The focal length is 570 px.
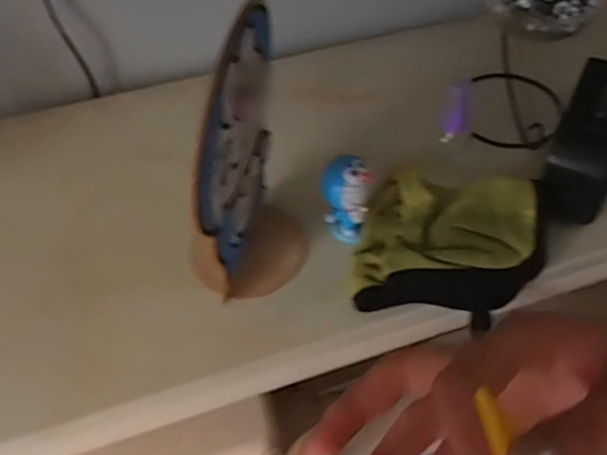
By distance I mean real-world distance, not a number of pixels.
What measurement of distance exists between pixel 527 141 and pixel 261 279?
0.267m

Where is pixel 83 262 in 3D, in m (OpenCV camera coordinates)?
(-0.169, 0.026, 0.458)

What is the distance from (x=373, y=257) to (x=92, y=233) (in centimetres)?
22.4

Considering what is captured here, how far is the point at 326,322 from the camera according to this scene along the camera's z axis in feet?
1.375

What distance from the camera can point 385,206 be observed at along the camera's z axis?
455 millimetres

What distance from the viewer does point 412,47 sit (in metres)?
0.563

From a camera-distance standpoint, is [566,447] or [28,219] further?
[28,219]

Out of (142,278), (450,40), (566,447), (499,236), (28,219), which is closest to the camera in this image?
(566,447)

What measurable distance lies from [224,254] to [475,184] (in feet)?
0.638

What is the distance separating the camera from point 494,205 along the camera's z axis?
412mm

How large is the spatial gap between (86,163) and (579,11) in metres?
0.418

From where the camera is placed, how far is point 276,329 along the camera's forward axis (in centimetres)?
41.4

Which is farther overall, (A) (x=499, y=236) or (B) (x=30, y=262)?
(B) (x=30, y=262)

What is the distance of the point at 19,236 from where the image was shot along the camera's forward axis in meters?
0.484

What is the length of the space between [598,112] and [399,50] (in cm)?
22.2

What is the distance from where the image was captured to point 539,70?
0.515 meters

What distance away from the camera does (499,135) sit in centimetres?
50.0

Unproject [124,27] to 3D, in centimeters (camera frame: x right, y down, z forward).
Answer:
(-17.7, -19.9, 57.4)

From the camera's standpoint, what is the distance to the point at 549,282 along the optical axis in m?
0.436

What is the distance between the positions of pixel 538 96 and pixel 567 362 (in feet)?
1.316

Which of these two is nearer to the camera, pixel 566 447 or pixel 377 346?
pixel 566 447

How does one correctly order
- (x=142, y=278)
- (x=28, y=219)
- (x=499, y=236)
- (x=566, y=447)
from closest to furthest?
(x=566, y=447) → (x=499, y=236) → (x=142, y=278) → (x=28, y=219)

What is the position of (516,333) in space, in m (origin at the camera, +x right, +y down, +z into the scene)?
(0.076, 0.038, 0.202)
